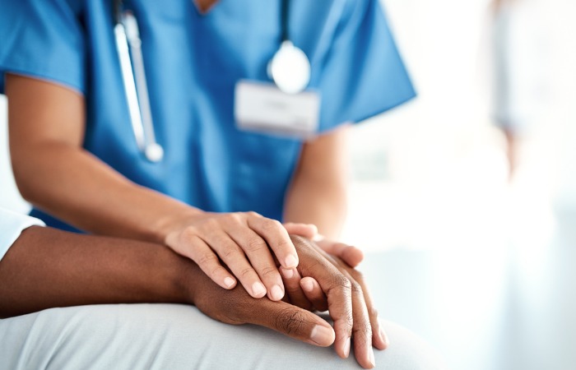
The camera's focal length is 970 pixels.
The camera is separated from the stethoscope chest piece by 93 centimetres.
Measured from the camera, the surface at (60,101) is 85 centimetres away.
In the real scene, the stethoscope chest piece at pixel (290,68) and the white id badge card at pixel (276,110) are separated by 5 centimetres, point to point.
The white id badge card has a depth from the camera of 95 centimetres.
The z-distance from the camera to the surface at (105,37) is 87 centimetres.
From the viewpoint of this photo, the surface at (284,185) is 97 centimetres away.
